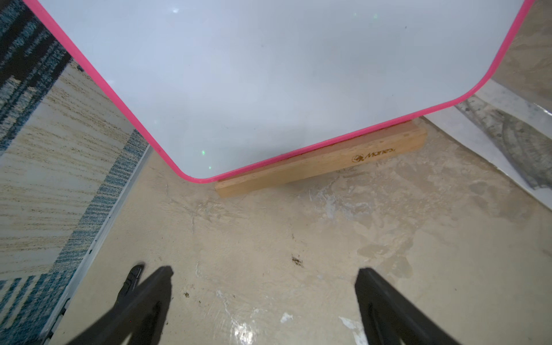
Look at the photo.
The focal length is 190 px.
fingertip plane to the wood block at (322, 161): 9.4 centimetres
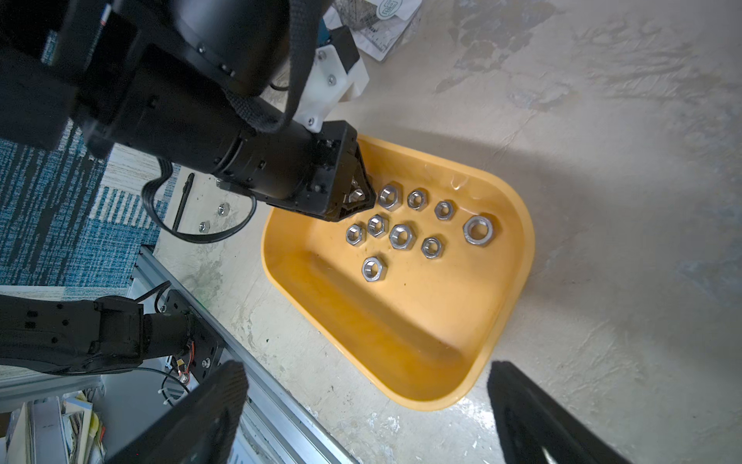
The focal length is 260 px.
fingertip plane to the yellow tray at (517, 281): 6.8 centimetres
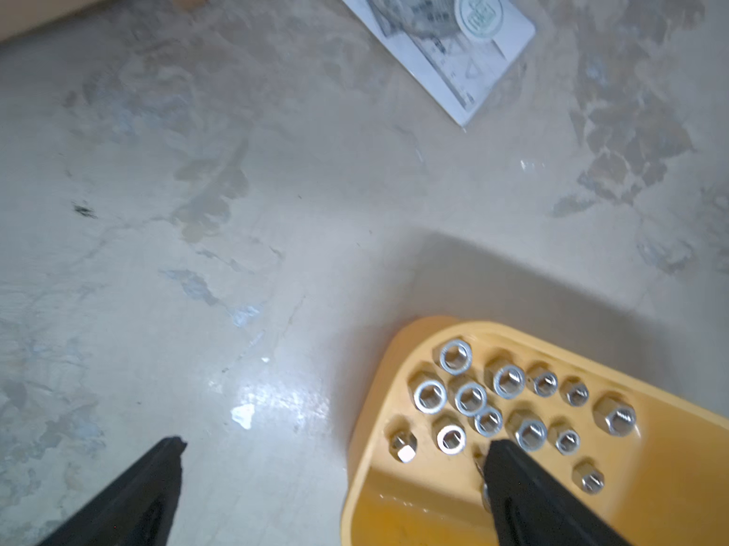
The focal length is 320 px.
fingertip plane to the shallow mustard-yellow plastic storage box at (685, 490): 7.3 centimetres
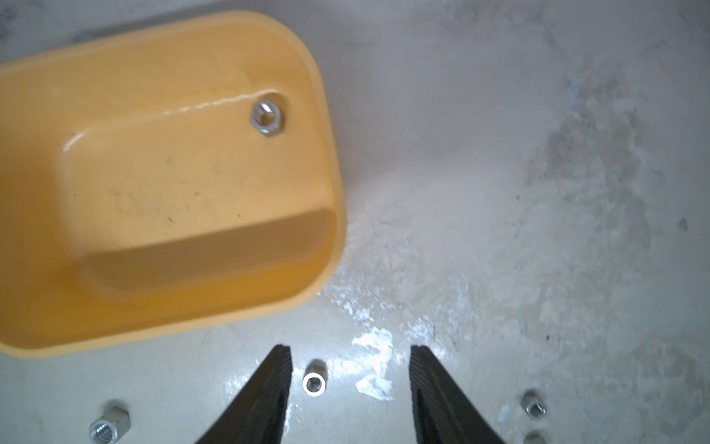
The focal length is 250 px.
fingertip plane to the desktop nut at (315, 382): 7.3 centimetres
